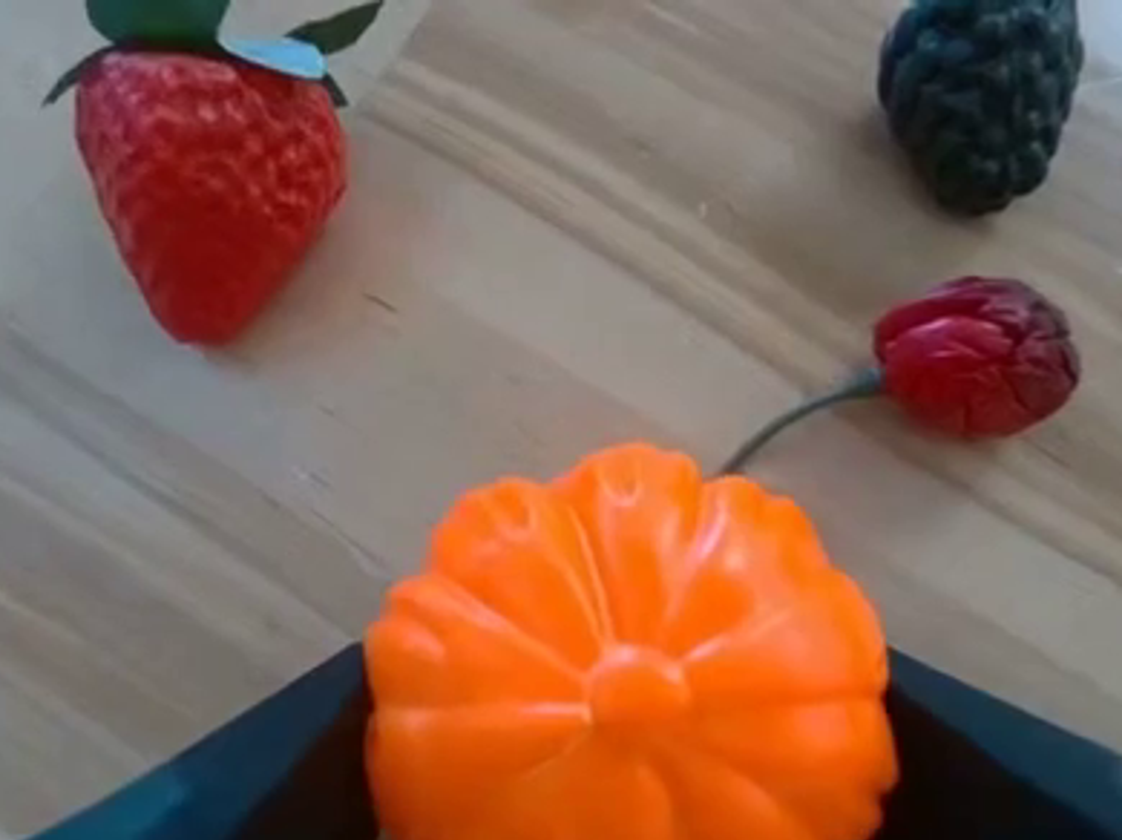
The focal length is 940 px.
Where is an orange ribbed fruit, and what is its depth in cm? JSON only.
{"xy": [625, 755], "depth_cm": 8.0}
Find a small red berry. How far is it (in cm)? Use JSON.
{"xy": [979, 352], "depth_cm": 10.3}
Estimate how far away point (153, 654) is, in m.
0.123
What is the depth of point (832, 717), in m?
0.083
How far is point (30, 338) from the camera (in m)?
0.134
